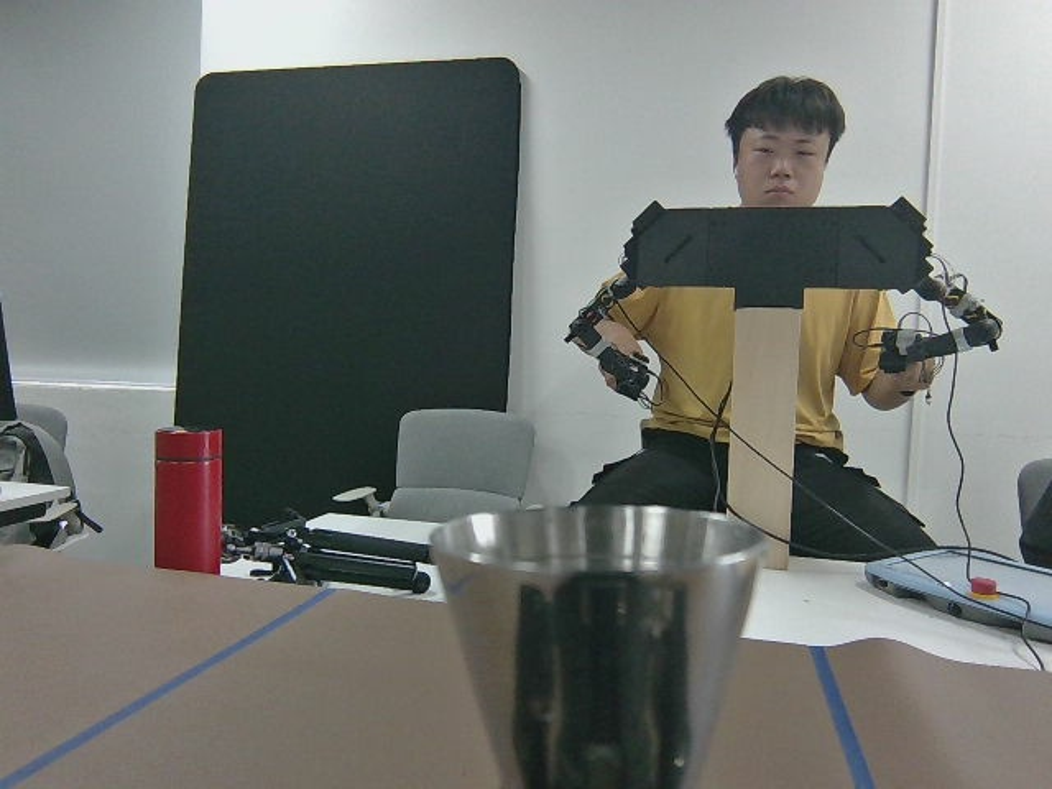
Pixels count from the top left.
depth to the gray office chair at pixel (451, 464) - 232.2 centimeters
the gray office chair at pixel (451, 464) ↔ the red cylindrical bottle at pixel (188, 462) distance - 156.7 centimeters
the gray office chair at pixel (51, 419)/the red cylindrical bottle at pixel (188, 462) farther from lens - the gray office chair
